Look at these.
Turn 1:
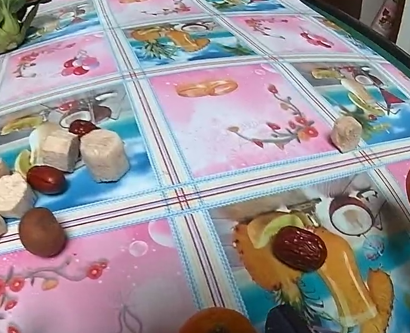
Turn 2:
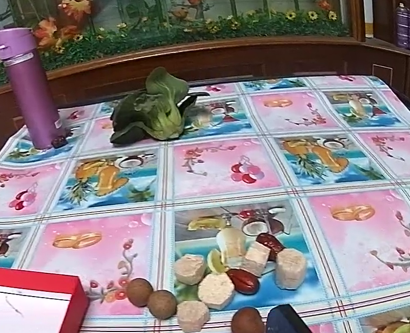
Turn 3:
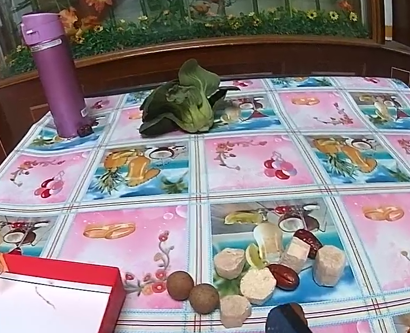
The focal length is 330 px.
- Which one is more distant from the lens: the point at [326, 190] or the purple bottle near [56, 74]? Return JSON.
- {"value": "purple bottle near [56, 74]"}
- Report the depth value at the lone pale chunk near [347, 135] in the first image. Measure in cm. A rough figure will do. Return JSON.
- {"value_cm": 21}
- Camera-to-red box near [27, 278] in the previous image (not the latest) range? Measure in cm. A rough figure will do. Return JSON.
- {"value_cm": 22}
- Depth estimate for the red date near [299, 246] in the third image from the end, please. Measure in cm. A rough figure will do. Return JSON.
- {"value_cm": 15}
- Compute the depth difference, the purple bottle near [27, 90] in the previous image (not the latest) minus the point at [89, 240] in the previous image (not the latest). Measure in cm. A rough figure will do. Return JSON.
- {"value_cm": 16}
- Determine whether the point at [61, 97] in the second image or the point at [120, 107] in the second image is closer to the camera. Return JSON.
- {"value": "point at [120, 107] in the second image"}
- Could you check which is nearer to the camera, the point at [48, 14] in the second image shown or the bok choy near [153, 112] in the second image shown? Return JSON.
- {"value": "bok choy near [153, 112] in the second image shown"}
